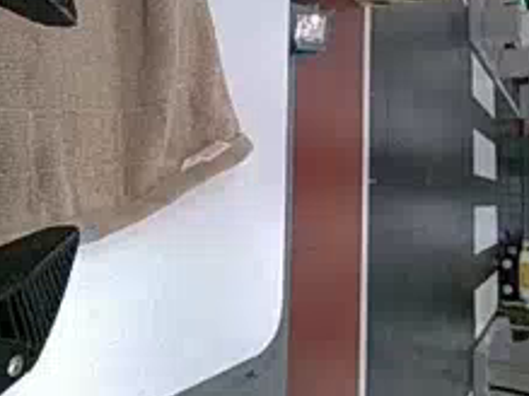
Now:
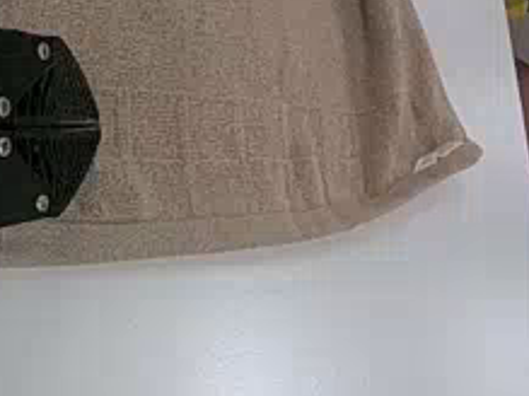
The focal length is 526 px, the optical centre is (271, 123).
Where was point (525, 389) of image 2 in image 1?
[236, 280]
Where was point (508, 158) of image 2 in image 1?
[261, 63]
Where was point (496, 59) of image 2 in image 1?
out of view
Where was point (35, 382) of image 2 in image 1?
out of view
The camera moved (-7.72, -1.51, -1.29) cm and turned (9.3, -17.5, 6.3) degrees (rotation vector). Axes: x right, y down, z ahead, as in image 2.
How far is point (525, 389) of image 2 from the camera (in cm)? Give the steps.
Match in image 1: (236, 280)
Lens distortion: small
Without the rotation = (236, 280) rotated by (-9.3, 17.5, -6.3) degrees = (427, 380)
Disparity in x = 427 - 525 = -98 px
Pixels from centre = 427 - 271 = 156 px
Depth = (focal length · move right - pixels from centre · move ahead) / disparity = (526 · (-7.72) - 156 · (-1.29)) / (-98) = (-4060.72 - (-201.24)) / (-98) = -3859.48 / (-98) = 39.4 cm
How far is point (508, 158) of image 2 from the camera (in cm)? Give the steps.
Match in image 1: (261, 63)
Lens distortion: small
Without the rotation = (261, 63) rotated by (-9.3, 17.5, -6.3) degrees = (423, 141)
Disparity in x = 423 - 508 = -85 px
Pixels from centre = 423 - 271 = 152 px
Depth = (focal length · move right - pixels from centre · move ahead) / disparity = (526 · (-7.72) - 152 · (-1.29)) / (-85) = (-4060.72 - (-196.08)) / (-85) = -3864.64 / (-85) = 45.5 cm
